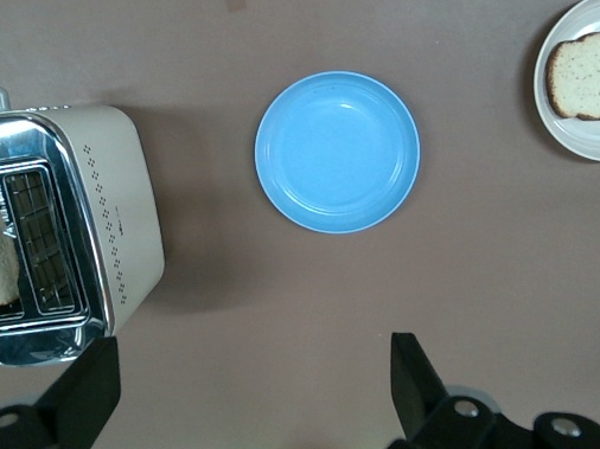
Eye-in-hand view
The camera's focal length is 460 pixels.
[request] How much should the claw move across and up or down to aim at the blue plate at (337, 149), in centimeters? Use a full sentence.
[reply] Aligning the claw with the blue plate in the end effector's frame takes 7.2 centimeters to the right and 5.1 centimeters up.
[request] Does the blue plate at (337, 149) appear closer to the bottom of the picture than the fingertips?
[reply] No.
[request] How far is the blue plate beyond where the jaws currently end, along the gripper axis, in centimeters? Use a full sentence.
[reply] Measured along the approach axis, the fingertips are short of the blue plate by 41.5 centimeters.
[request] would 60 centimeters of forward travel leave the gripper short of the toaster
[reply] no
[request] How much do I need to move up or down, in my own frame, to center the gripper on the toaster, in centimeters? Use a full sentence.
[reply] The vertical component of the toaster's offset from the gripper axis, in the wrist image, is 3.9 centimeters up.
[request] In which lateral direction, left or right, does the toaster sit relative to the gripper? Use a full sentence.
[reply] With respect to the fingers, the toaster is located on the left.
